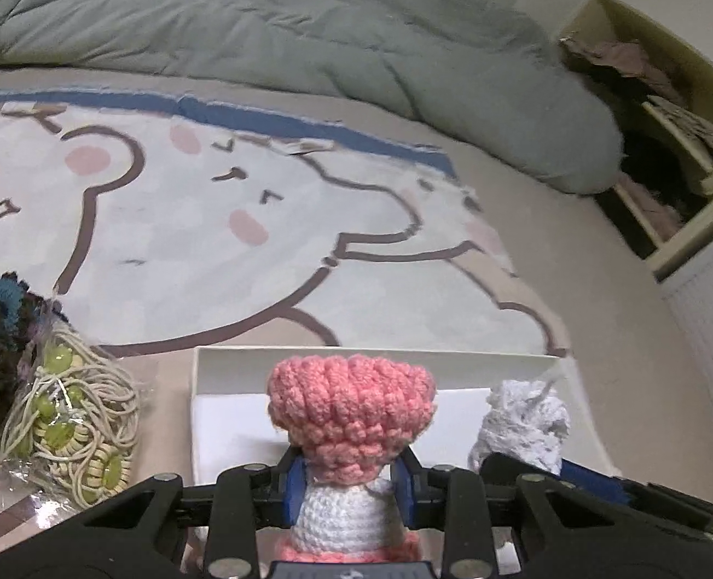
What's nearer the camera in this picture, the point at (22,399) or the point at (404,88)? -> The point at (22,399), I think.
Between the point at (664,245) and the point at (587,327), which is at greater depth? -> That's the point at (664,245).
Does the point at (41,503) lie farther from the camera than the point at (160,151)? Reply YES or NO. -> NO
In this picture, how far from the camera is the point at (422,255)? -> The depth is 16.8 in.
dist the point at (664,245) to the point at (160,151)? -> The distance is about 44.3 in.
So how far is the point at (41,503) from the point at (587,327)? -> It's about 26.4 in.
